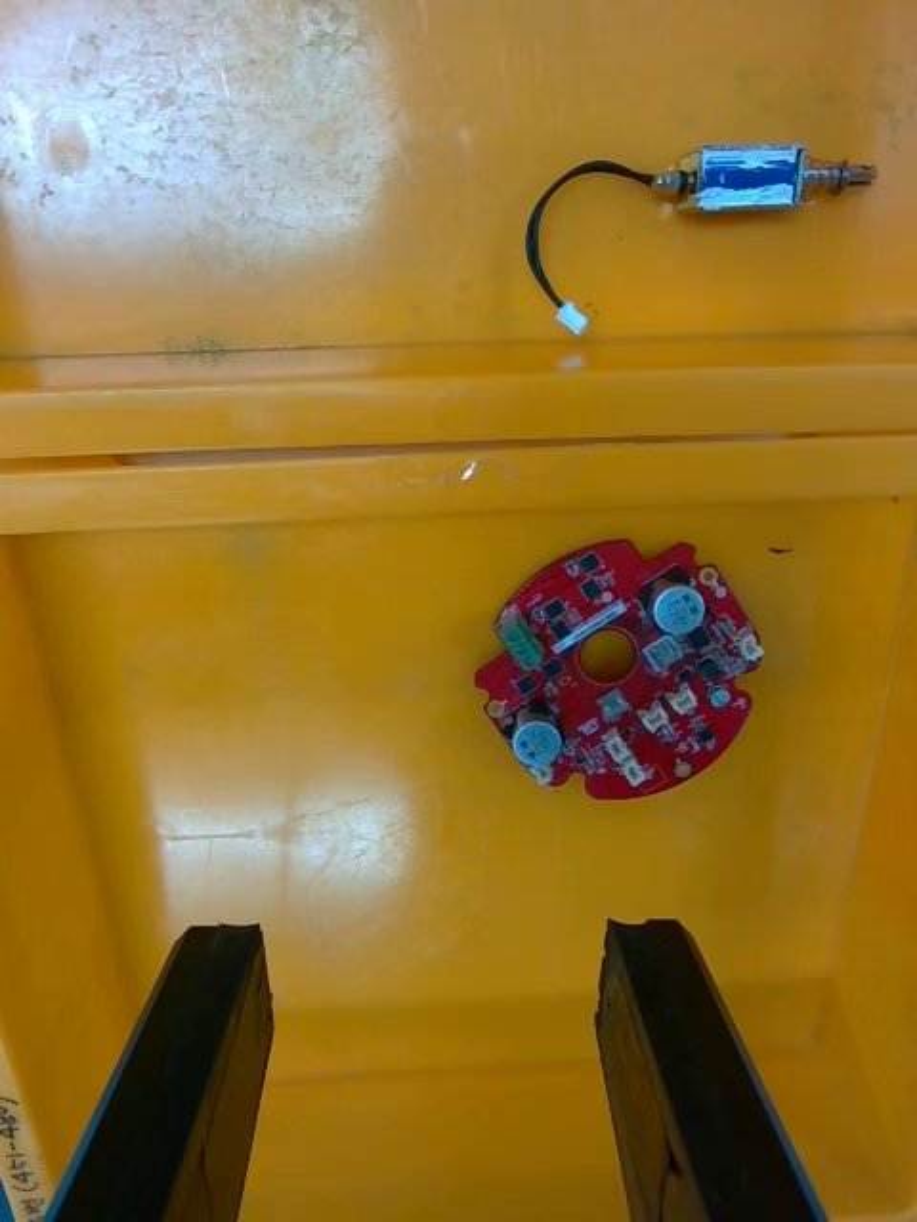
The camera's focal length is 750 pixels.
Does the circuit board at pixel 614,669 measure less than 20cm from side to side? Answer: Yep.
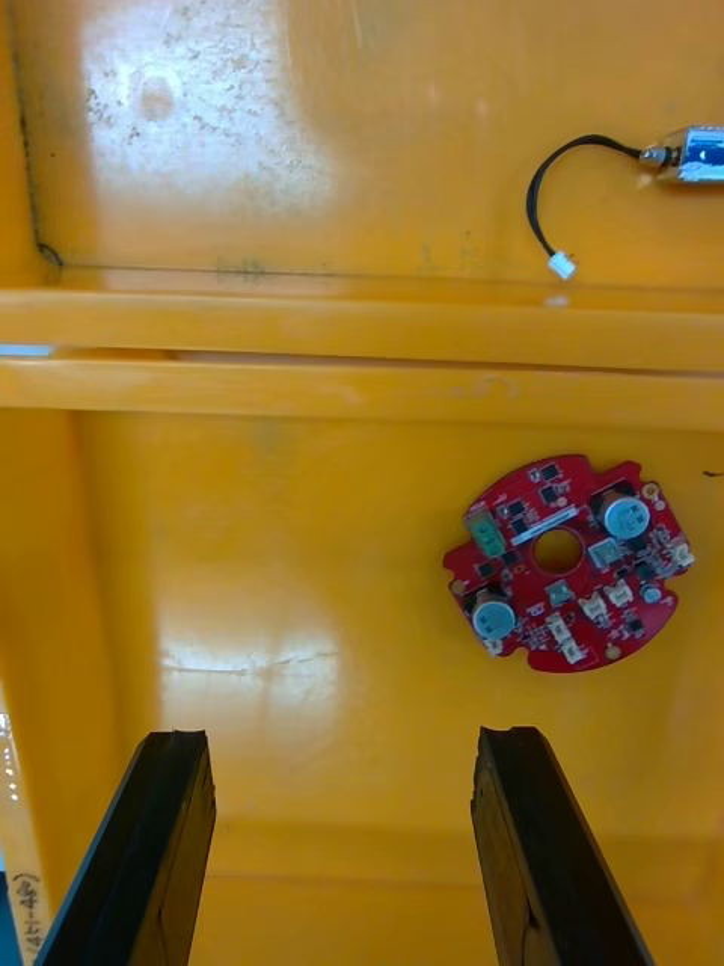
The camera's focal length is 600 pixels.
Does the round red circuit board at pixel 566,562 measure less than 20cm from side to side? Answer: Yep.
